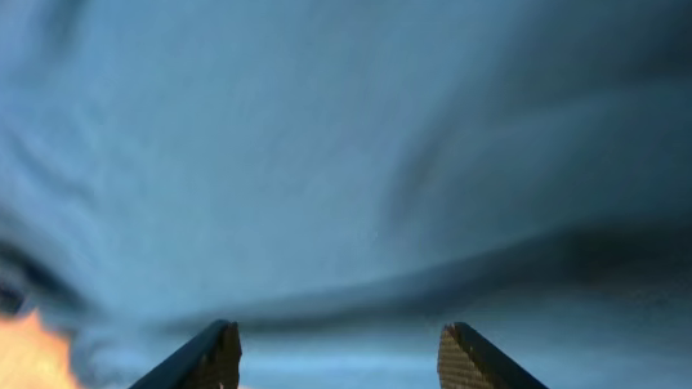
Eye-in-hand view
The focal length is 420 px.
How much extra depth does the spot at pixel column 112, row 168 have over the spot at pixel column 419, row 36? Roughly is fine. Subtracting the depth of the spot at pixel column 419, row 36 from that of the spot at pixel column 112, row 168 gives 111 millimeters.
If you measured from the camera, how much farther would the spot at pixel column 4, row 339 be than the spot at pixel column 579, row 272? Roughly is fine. Compared with the spot at pixel column 579, row 272, the spot at pixel column 4, row 339 is farther from the lens by 485 millimeters.
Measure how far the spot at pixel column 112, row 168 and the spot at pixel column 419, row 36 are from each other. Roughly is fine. Straight-line distance, the spot at pixel column 112, row 168 to the spot at pixel column 419, row 36: 192 millimeters.
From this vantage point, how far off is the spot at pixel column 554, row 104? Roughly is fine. The distance from the camera to the spot at pixel column 554, row 104 comes out to 114 millimeters.
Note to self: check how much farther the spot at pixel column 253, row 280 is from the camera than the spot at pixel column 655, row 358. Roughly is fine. From the viewpoint, the spot at pixel column 253, row 280 is farther than the spot at pixel column 655, row 358 by approximately 86 millimeters.
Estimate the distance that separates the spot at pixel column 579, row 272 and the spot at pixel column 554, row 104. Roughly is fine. A string stretched from the spot at pixel column 579, row 272 to the spot at pixel column 554, row 104 would measure 56 millimeters.
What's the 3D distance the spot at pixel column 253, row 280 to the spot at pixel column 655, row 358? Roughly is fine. From the spot at pixel column 253, row 280 to the spot at pixel column 655, row 358 it is 172 millimeters.
